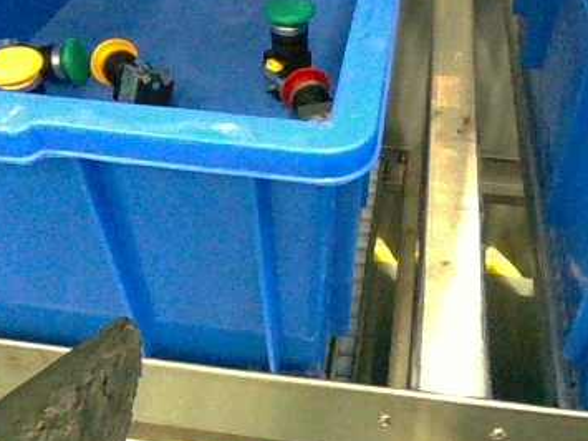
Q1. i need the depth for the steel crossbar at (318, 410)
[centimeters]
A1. 32.0 centimeters

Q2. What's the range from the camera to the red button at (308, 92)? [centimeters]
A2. 50.4 centimeters

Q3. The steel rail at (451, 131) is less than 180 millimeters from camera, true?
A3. no

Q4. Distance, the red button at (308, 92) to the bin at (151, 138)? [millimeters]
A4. 289 millimeters

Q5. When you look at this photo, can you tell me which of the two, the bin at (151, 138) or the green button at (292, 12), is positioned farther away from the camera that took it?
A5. the green button

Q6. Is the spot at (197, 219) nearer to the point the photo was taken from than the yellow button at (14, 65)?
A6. yes

